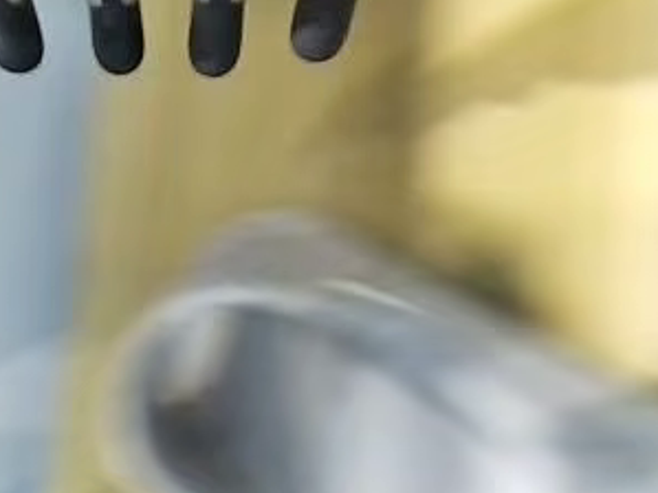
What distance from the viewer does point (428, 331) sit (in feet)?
0.523

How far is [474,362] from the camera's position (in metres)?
0.151

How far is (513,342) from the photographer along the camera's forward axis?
0.153 meters

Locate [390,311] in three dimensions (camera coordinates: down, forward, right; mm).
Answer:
(14, 164, 13)

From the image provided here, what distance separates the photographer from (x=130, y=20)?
15.0 centimetres

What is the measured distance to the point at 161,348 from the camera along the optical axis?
207 millimetres

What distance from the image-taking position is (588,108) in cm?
17.7

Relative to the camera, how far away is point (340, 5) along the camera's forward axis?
14.2 centimetres

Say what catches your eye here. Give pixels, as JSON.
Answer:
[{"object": "slipper", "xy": [390, 439]}]

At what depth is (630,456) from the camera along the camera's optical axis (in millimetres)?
131
